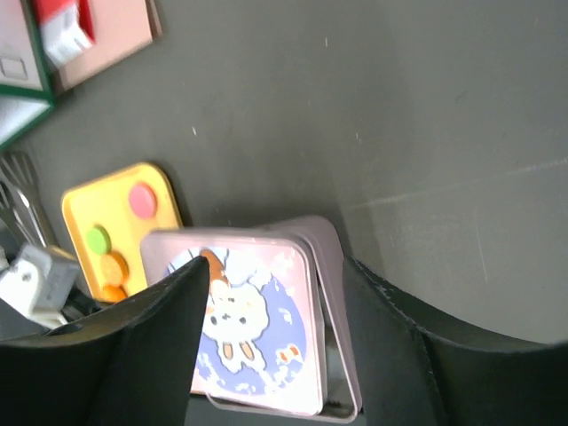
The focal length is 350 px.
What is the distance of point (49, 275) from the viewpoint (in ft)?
0.885

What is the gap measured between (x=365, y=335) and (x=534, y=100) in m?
0.246

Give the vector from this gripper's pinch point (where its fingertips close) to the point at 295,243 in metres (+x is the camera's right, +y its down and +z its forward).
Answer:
(0.013, 0.002, 0.129)

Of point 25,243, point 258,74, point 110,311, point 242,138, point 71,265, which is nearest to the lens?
point 110,311

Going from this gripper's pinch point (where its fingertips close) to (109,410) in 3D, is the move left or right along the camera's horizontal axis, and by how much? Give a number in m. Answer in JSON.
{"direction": "left", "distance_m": 0.024}

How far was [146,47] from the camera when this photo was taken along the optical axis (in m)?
0.381

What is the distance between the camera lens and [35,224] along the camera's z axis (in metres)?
0.551

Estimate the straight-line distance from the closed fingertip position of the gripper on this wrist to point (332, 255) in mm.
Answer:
168

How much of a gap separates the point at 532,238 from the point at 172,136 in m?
0.358

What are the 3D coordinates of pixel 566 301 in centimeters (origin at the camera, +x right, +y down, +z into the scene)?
(21.4, 6.5, 26.0)

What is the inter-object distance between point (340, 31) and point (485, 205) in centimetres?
18.3

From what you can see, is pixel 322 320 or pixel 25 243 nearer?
pixel 322 320

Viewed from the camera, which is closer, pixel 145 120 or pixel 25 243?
pixel 145 120

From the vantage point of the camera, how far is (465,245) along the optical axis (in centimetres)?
28.2

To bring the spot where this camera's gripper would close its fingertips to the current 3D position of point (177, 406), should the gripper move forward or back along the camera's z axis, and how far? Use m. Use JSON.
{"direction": "back", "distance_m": 0.068}

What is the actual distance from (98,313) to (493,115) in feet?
0.917

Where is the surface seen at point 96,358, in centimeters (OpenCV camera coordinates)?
(-2.5, 1.9, 4.5)

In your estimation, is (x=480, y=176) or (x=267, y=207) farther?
(x=267, y=207)

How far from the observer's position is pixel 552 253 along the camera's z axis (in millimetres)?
256

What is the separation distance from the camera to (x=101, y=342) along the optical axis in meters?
0.063

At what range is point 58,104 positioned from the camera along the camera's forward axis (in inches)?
18.54

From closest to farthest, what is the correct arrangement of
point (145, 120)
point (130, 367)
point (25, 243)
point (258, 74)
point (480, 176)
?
point (130, 367), point (480, 176), point (258, 74), point (145, 120), point (25, 243)

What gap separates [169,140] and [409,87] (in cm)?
26.3

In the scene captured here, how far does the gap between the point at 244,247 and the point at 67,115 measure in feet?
1.154

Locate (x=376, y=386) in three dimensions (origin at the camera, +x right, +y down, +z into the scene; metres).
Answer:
(0.020, 0.037, 0.075)

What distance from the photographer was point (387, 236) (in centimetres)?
31.0

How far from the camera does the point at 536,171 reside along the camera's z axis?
249 mm
